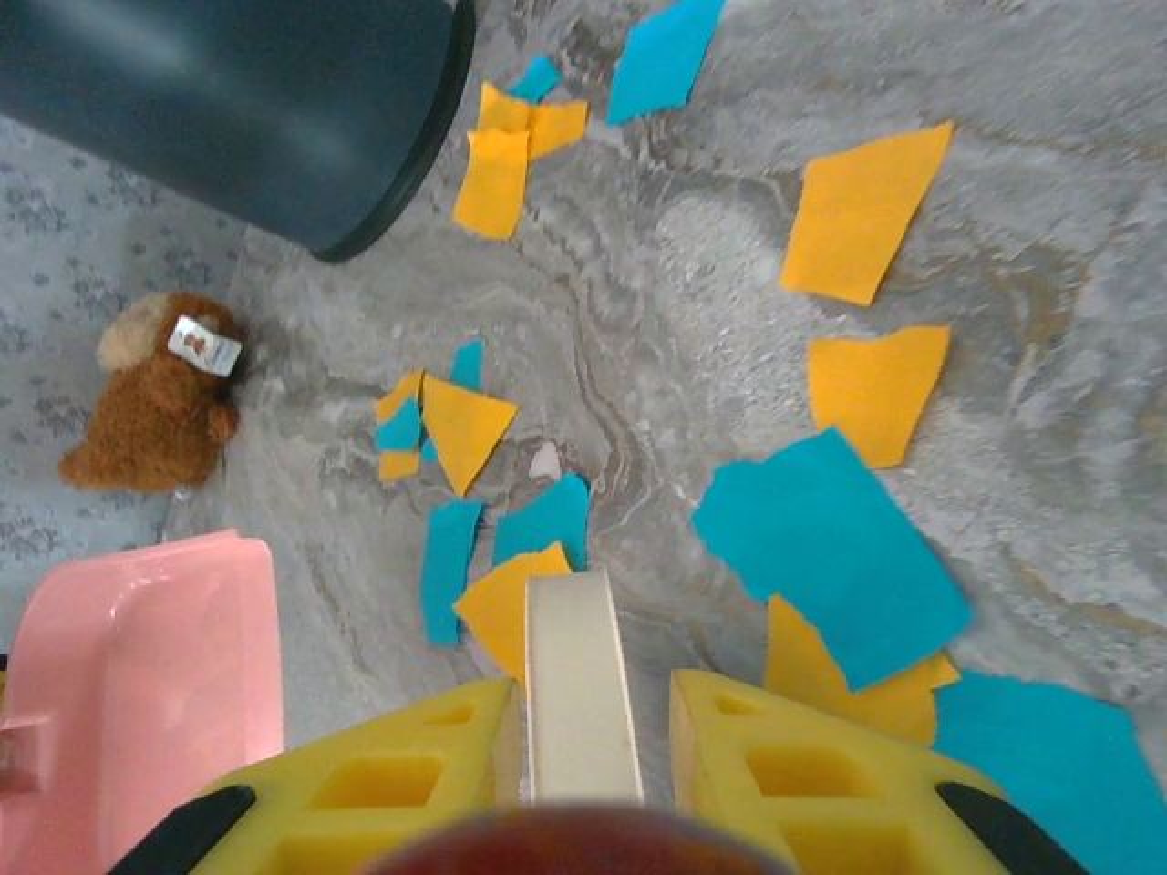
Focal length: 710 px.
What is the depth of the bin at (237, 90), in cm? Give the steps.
Real span ≈ 23.3 cm
Opposite edges: (42, 132), (447, 132)
Apparent span = 447 − 42 = 405 px
Distance = focal length × real span / apparent span = 710 × 23.3 / 405 = 40.8 cm
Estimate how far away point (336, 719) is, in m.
0.396
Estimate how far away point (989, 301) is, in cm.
20.7
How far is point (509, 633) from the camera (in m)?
0.313
